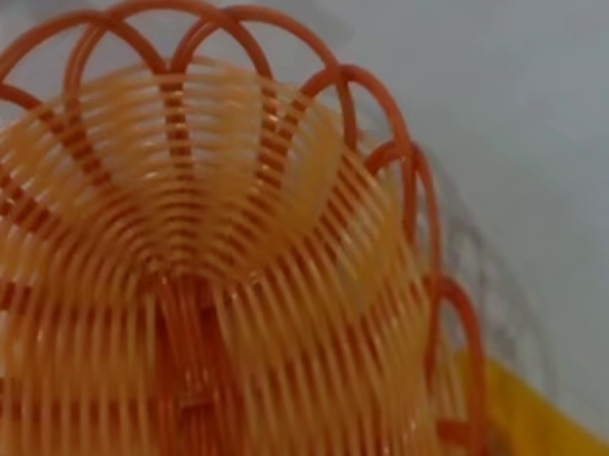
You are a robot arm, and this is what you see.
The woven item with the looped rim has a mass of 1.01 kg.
- What's the range from the camera to the point at [55, 107]?
- 0.284 meters.
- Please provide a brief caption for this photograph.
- Woven basket with a looped orange rim
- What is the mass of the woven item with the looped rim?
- The woven item has a mass of 1.01 kg.
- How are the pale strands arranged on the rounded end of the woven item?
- They form concentric curved bands that cross over darker spokes.
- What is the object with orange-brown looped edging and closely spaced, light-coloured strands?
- A woven basket
- Find the distance between the point at [213, 288] and the point at [64, 211].
- 0.042 meters.
- Give the depth of the point at [403, 0] relative to the camera.
- 0.342 meters.
- What's the depth of the basket at [161, 435] in this frame?
- 0.252 meters.
